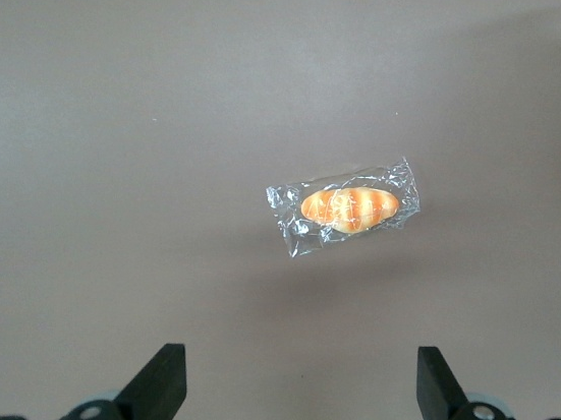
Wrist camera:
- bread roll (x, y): (347, 207)
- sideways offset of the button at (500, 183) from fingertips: Button not found.
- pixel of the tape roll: Not in frame.
